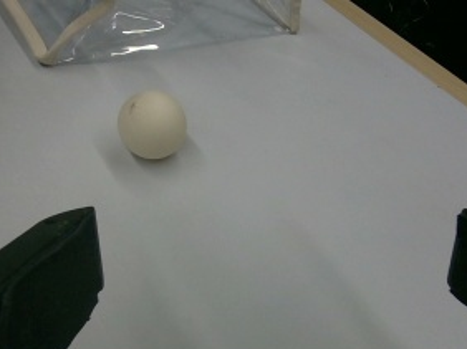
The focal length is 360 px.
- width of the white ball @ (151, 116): 4 cm
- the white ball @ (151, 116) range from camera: 19 cm
